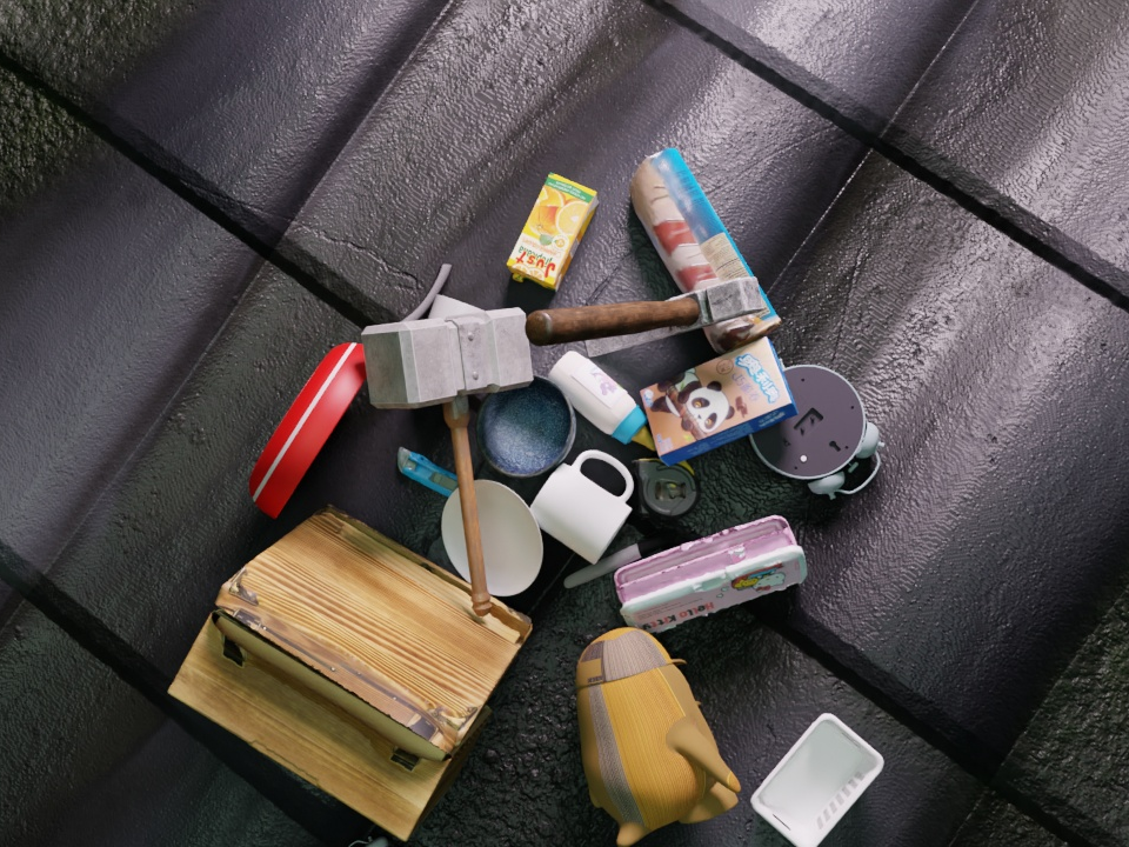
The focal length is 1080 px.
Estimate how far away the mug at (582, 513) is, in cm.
118.6
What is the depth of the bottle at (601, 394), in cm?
119.8
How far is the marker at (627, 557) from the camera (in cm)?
120.4
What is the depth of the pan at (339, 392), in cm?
118.4
